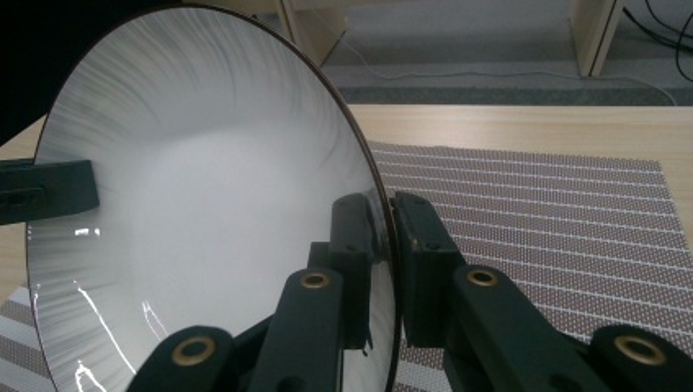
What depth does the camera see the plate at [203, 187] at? 17.3 cm
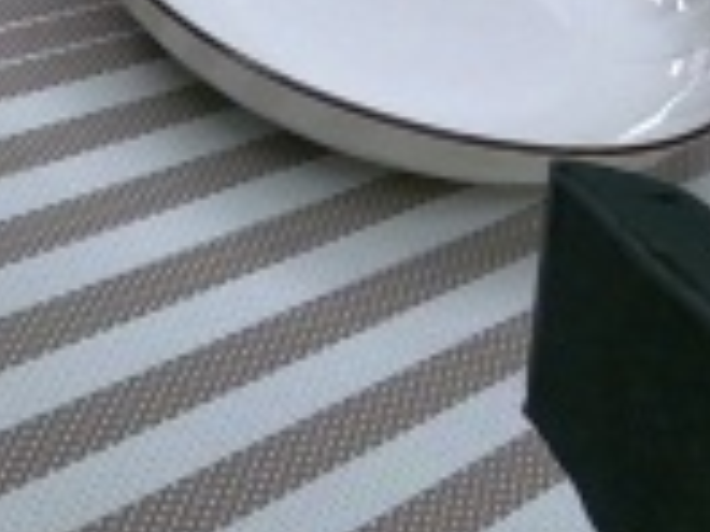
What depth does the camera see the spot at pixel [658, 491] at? 9.0 cm
